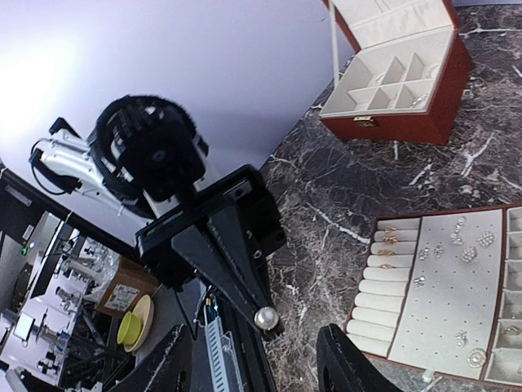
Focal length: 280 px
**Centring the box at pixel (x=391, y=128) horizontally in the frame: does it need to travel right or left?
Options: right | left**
left

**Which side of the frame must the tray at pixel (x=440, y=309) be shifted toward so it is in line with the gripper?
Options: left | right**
left

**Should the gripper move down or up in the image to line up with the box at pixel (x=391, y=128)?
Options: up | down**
up

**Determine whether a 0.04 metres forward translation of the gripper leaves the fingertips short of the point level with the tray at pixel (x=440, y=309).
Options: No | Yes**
Yes

